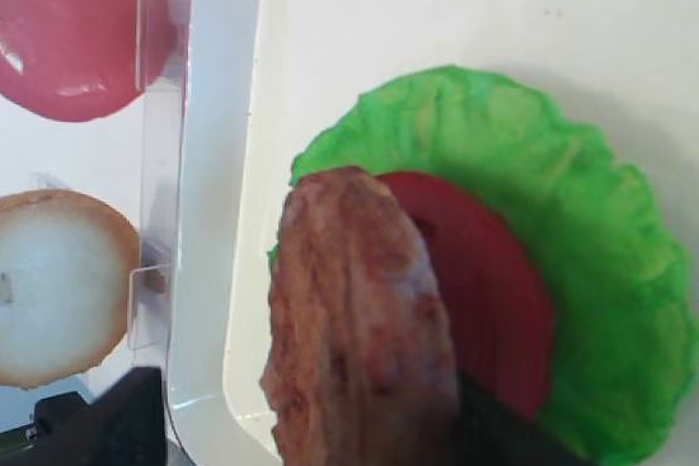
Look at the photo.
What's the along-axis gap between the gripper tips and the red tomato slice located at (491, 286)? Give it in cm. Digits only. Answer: 2.4
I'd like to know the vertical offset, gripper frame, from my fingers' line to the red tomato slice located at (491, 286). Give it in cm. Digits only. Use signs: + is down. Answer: -1.6
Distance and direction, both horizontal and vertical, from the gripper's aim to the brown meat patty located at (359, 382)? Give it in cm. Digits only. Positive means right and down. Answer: 1.1, -1.3
